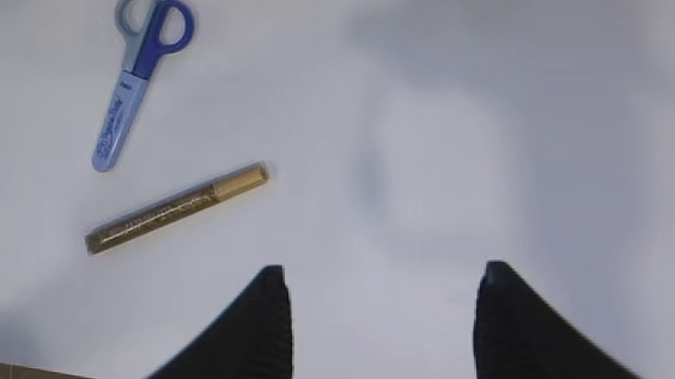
What lateral offset separates the scissors near (145, 48) from the gripper's fingertips in m? Use signs: + is right.
Answer:
-0.147
How far is the scissors near (145, 48) beyond where the jaws currently end, along the gripper axis in m?
Answer:
0.286
